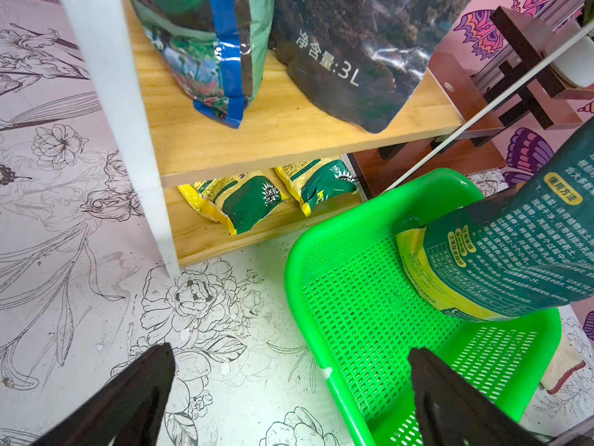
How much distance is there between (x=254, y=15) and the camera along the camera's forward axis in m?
0.113

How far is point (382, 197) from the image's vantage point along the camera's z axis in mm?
336

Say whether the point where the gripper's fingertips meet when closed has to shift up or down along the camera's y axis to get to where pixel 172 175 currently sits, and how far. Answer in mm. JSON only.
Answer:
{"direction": "up", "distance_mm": 72}

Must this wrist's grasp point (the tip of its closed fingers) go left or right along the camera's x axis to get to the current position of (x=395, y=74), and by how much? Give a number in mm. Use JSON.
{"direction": "right", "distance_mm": 57}

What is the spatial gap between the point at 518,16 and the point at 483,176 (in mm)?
336

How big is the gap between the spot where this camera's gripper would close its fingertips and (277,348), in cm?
23.3

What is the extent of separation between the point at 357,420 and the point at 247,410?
126 mm

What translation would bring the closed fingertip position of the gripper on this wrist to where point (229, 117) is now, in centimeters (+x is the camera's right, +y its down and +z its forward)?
(-3.7, -10.5, 4.5)

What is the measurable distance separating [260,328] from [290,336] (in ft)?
0.133

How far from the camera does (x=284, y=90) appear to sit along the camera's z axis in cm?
17.8

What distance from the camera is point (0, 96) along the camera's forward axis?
0.302m

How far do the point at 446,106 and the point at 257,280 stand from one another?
0.281 metres

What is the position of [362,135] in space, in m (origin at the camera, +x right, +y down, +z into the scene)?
(0.048, -0.062, 0.187)

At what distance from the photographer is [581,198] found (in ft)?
0.683

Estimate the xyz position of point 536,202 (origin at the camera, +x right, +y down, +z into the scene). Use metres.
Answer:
(0.213, -0.018, 0.227)

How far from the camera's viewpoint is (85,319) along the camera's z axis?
0.253 meters

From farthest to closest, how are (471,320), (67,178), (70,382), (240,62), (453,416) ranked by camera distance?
(471,320) > (67,178) > (70,382) > (240,62) > (453,416)

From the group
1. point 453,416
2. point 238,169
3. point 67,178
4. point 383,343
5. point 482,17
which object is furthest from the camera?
point 482,17

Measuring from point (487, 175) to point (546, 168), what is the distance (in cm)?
48.4

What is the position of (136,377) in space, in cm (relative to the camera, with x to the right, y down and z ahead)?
(-4.8, 4.3, 7.4)

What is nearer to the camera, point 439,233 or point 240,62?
point 240,62

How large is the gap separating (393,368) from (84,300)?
0.380 metres

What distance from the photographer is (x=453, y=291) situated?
339mm

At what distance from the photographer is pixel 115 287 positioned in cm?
27.3

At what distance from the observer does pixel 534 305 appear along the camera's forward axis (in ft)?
0.989

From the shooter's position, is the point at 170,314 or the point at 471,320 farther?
the point at 471,320

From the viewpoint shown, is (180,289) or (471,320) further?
(471,320)
